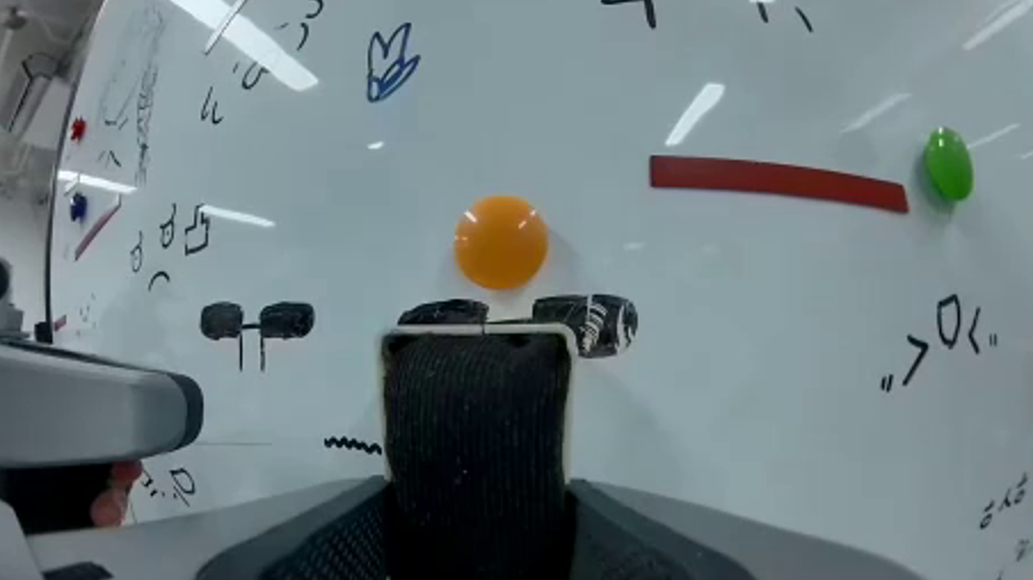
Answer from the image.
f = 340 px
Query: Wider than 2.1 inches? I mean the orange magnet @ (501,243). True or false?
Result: false
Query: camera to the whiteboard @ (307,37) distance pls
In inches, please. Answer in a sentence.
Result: The estimated depth of the whiteboard @ (307,37) from the camera is 5.3 inches.
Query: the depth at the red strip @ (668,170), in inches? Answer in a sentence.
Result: The range from the camera to the red strip @ (668,170) is 3.9 inches.
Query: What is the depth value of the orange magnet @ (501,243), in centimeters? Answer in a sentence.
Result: The orange magnet @ (501,243) lies at roughly 10.3 centimeters from the camera.
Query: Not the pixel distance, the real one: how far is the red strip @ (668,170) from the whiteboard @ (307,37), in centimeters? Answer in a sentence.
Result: As the crow flies, the red strip @ (668,170) to the whiteboard @ (307,37) is 17.6 centimeters.
